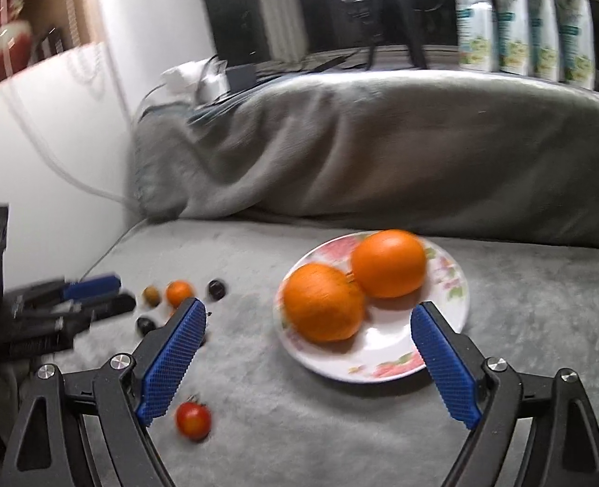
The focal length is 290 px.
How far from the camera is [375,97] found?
26.7cm

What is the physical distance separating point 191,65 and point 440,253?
0.441 meters

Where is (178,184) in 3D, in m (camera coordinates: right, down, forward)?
(-0.214, -0.101, 0.471)

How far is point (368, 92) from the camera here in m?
0.269

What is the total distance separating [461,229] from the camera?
31.9 centimetres

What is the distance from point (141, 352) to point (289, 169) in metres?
0.308

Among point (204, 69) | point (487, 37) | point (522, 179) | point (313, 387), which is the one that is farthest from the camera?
point (204, 69)

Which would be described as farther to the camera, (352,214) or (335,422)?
(352,214)

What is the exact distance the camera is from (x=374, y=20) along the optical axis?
28.6cm

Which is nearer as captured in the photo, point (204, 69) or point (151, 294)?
point (151, 294)

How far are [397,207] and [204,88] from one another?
336 millimetres

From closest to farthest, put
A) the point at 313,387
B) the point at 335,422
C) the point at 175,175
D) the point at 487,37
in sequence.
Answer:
the point at 335,422 → the point at 313,387 → the point at 487,37 → the point at 175,175

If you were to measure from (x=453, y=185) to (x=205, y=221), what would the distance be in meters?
0.385

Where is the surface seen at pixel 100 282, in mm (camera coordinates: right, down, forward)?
(-184, 39, 220)

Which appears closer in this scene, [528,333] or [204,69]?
[528,333]

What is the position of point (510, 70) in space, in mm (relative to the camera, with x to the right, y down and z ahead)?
(328, -262, 297)

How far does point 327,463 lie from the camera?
0.544ft

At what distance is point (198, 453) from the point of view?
0.183 meters

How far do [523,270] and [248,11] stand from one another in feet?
3.734

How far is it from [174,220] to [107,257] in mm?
154

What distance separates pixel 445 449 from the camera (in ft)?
0.491

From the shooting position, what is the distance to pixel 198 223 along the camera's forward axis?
1.564 feet

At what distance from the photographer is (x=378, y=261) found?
0.813ft
